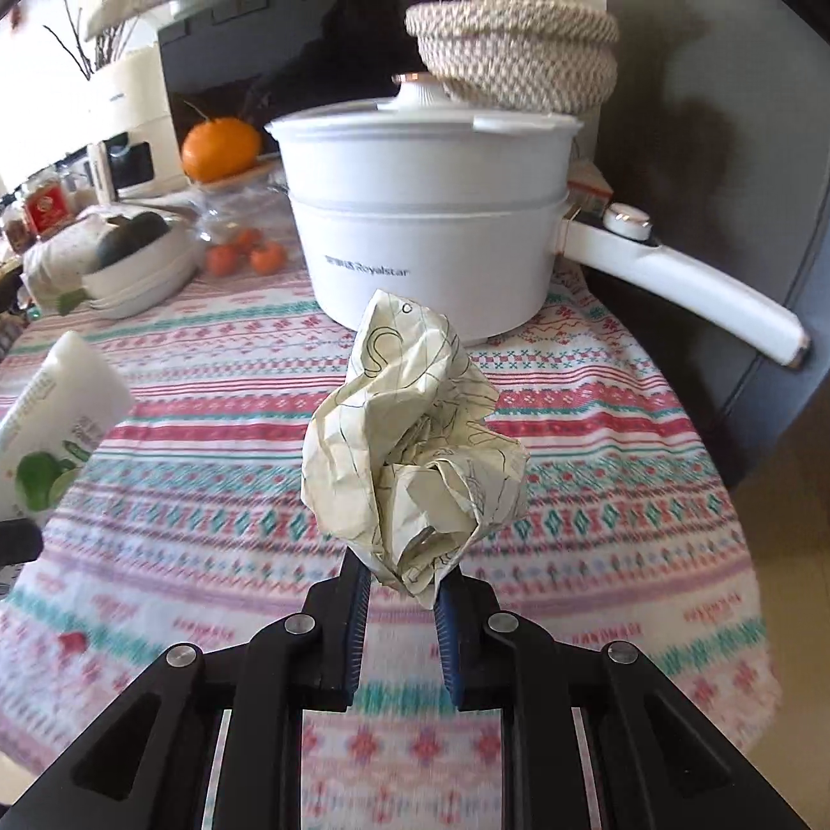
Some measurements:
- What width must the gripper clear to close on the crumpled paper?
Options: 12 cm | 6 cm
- 6 cm
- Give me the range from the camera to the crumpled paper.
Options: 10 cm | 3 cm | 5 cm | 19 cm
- 10 cm
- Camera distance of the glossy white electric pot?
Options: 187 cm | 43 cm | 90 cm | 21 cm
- 21 cm
